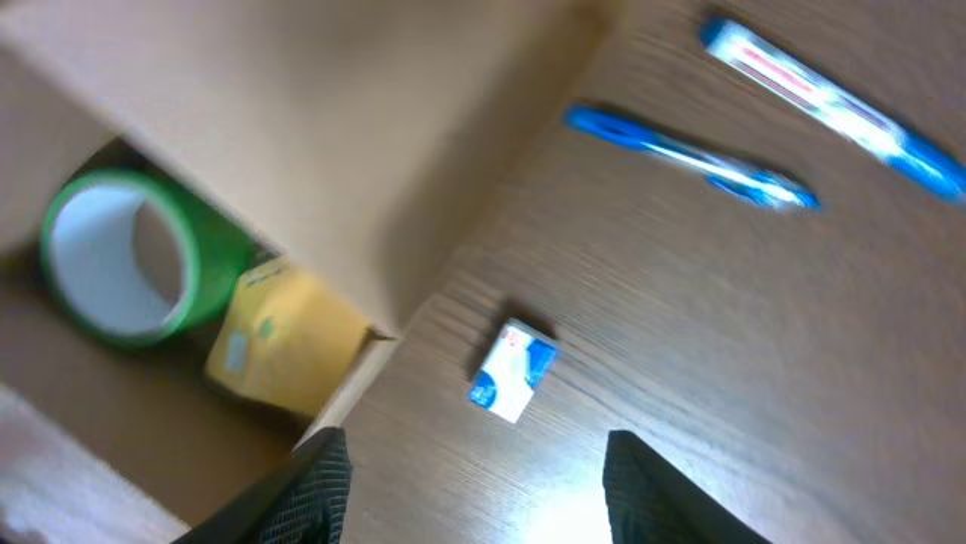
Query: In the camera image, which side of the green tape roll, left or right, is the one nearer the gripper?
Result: Right.
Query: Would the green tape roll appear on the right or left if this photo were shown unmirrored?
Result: Left.
